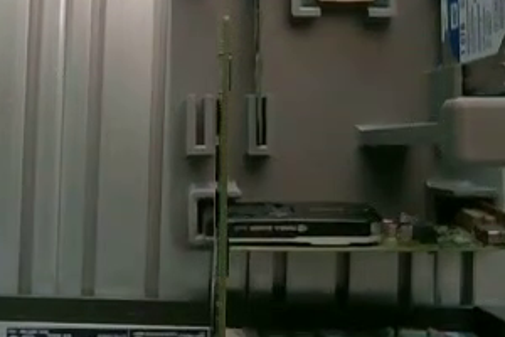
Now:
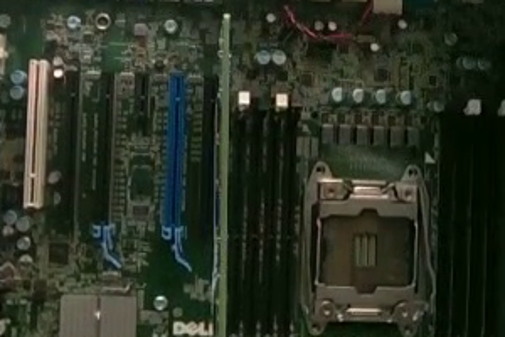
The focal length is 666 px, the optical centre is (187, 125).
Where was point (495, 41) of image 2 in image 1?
out of view
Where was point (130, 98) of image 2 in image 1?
out of view
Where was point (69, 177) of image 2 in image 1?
out of view
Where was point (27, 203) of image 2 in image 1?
out of view
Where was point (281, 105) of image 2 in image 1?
out of view
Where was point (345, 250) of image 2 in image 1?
out of view
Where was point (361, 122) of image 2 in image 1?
out of view
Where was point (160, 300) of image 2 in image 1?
out of view
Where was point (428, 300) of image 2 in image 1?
out of view
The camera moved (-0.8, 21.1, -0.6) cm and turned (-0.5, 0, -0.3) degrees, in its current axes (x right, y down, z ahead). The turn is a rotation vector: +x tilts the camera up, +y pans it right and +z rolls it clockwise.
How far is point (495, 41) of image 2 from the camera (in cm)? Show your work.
Same point in image 1: out of view, so can't triangulate
Depth by eye ≈ 40.3 cm
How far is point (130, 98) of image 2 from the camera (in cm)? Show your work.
Same point in image 1: out of view, so can't triangulate
Depth by eye ≈ 39.7 cm
